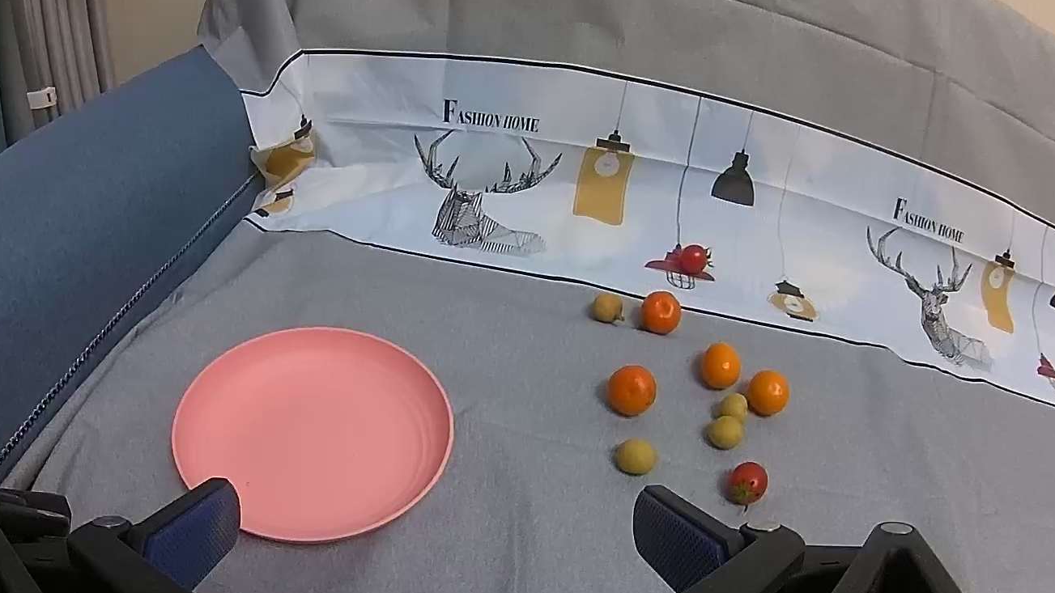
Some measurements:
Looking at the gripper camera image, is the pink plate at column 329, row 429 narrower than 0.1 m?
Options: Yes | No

No

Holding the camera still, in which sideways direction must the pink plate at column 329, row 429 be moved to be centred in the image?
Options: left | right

right

